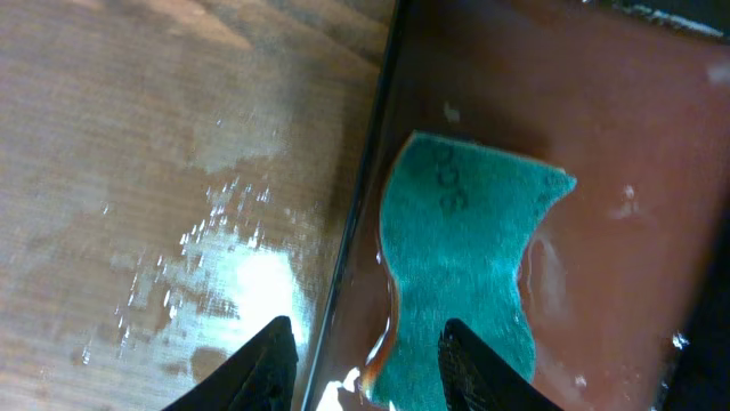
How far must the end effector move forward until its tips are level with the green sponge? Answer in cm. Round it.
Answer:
about 6 centimeters
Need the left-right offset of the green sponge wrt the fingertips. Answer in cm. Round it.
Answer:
right: 4 centimeters
